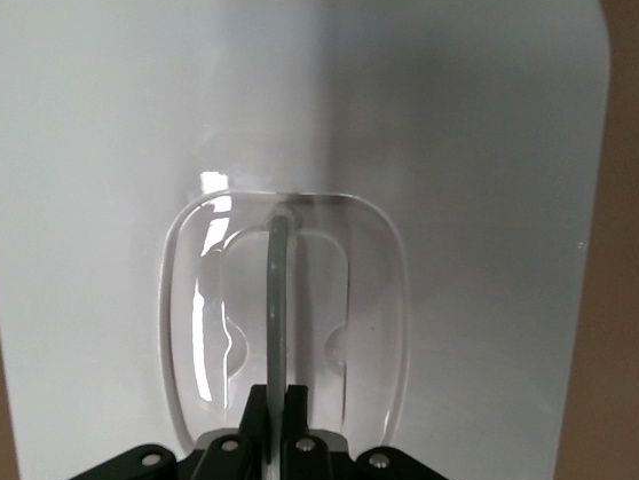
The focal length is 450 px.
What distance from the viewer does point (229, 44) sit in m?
0.197

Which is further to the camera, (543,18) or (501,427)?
(501,427)

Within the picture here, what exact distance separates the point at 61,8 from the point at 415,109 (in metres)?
0.163

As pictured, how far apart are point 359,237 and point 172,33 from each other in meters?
0.126

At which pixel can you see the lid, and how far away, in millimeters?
(323, 291), 216 millimeters

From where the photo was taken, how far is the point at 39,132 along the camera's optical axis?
20.4 centimetres

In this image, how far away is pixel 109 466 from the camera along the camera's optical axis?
0.104 meters

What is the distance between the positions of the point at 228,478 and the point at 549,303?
0.189m

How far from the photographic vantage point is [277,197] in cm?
21.5

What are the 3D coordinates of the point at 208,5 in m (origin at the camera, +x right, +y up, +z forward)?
(-0.048, 0.102, 0.192)

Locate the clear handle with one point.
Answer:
(275,297)

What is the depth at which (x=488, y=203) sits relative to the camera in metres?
0.213

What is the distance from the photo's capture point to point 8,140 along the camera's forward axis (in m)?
0.204

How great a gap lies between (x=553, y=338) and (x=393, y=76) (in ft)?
0.511

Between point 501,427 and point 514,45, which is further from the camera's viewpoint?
point 501,427

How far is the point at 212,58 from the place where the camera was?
0.199 meters

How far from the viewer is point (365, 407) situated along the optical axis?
0.755 ft

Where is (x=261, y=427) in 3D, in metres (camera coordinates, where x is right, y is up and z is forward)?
(-0.017, -0.056, 0.131)
